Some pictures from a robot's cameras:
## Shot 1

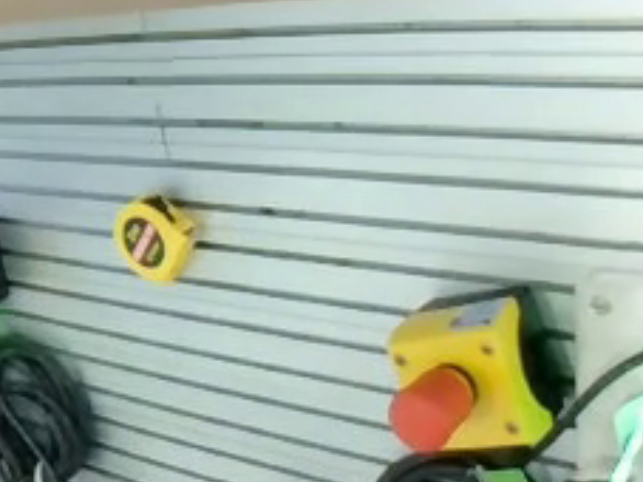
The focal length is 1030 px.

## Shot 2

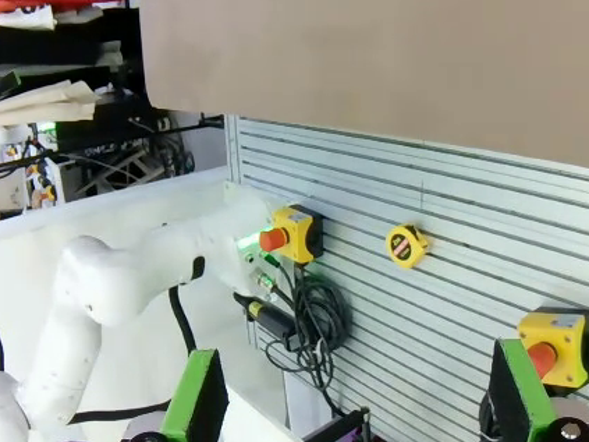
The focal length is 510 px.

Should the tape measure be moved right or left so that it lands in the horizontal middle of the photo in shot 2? left
